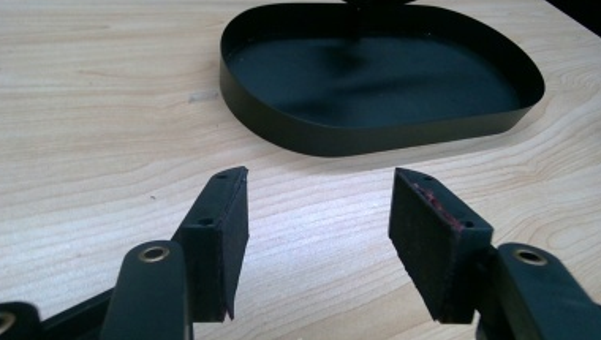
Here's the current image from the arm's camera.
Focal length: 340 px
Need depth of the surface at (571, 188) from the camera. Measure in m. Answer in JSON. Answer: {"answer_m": 0.279}
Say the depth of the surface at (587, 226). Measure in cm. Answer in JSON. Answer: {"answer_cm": 25.6}
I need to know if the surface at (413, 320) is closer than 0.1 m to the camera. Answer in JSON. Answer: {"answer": false}
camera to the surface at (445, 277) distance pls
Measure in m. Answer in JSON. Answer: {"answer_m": 0.076}
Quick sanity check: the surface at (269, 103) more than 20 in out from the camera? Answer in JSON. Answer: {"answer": false}
